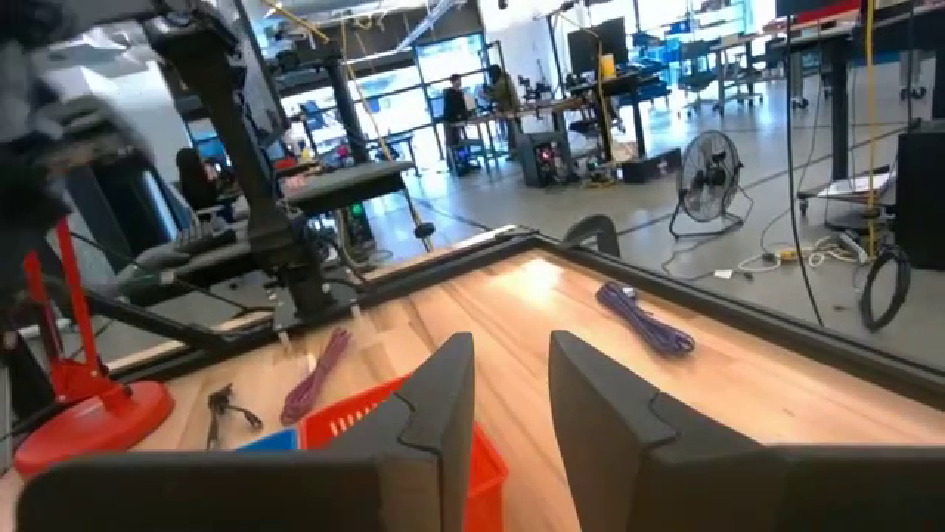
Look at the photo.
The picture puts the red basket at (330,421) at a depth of 37.1 centimetres.
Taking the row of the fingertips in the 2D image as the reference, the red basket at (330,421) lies below it.
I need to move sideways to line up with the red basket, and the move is 11.8 centimetres to the left.
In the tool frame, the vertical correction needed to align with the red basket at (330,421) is 18.5 centimetres down.
